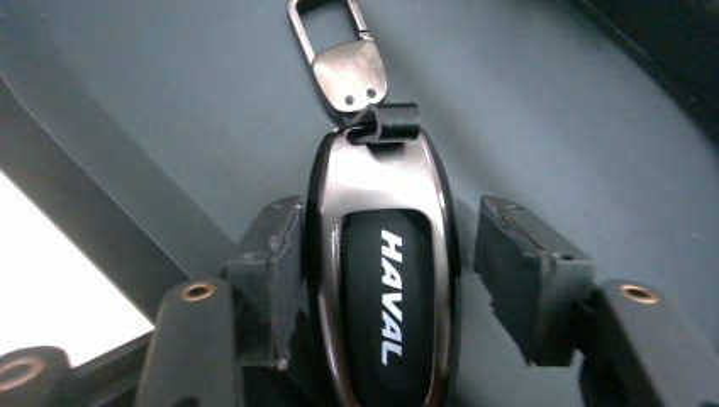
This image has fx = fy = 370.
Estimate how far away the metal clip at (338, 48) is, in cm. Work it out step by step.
Actual span ≈ 2.0 cm
Endpoints: (310, 62), (369, 35)
Span in the image = √((369 − 310)² + (62 − 35)²) = 65 px
Depth = focal length × actual span ÷ span in the image = 370 × 2.0 ÷ 65 = 11.4 cm
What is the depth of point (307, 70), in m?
0.12
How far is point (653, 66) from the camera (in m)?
0.11
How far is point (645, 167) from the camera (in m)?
0.11
